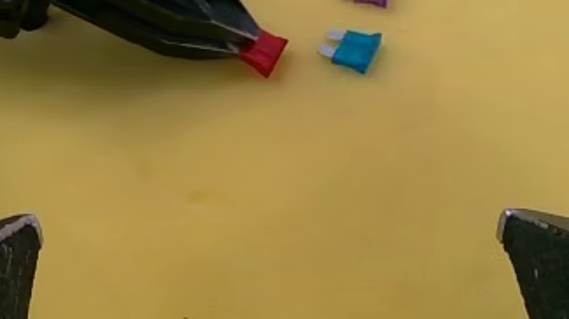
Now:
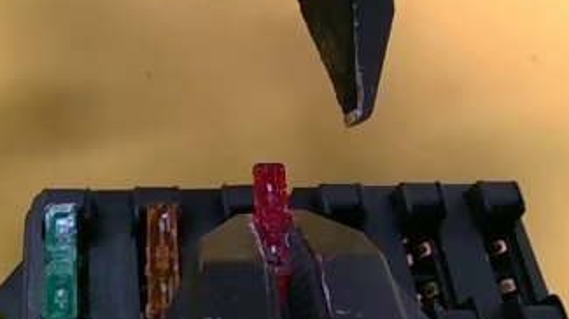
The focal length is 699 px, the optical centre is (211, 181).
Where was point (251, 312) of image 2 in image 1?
on the gripper
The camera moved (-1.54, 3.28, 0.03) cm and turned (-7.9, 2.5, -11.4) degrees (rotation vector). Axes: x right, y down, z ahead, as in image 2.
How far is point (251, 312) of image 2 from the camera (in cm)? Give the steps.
Same point in image 1: it moves with the camera, so can't triangulate
Depth by eye ≈ 6.9 cm
